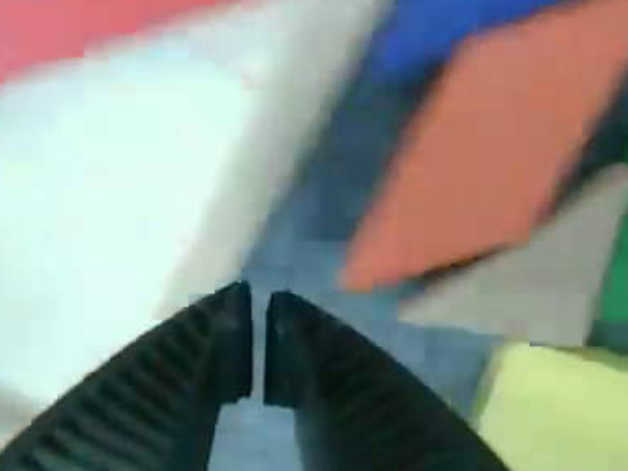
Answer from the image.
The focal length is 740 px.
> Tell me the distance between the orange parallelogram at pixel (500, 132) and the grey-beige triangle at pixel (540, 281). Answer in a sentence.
The 3D distance between the orange parallelogram at pixel (500, 132) and the grey-beige triangle at pixel (540, 281) comes to 0.029 m.
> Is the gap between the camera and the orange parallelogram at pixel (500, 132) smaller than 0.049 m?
No
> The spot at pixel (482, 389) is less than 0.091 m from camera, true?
No
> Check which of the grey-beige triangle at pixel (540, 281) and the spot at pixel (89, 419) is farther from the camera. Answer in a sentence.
Between the grey-beige triangle at pixel (540, 281) and the spot at pixel (89, 419), the object deeper in the scene is the grey-beige triangle at pixel (540, 281).
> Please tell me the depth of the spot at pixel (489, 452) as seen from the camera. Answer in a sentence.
Looking through the camera, the spot at pixel (489, 452) is about 0.092 m away.
